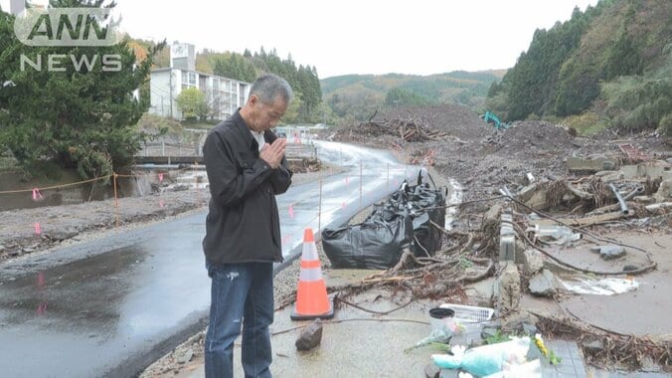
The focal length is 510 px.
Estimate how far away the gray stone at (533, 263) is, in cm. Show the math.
Endpoints: (531, 248), (531, 275)
Real size ≈ 29.8 cm
Apparent size = 275 - 248 = 27 px
Distance = focal length * real size / apparent size = 510 * 29.8 / 27 = 562.9 cm
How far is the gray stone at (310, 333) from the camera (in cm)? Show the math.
Endpoints: (319, 318), (301, 351)
Real size ≈ 30.4 cm
Apparent size = sqrt((319 - 301)^2 + (351 - 318)^2) = 38 px
Distance = focal length * real size / apparent size = 510 * 30.4 / 38 = 408.0 cm
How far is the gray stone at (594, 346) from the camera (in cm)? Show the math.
Endpoints: (583, 346), (603, 346)
Real size ≈ 15.3 cm
Apparent size = 603 - 583 = 20 px
Distance = focal length * real size / apparent size = 510 * 15.3 / 20 = 390.1 cm
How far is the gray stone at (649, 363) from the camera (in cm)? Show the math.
Endpoints: (640, 368), (661, 368)
Real size ≈ 14.8 cm
Apparent size = 661 - 640 = 21 px
Distance = focal length * real size / apparent size = 510 * 14.8 / 21 = 359.4 cm
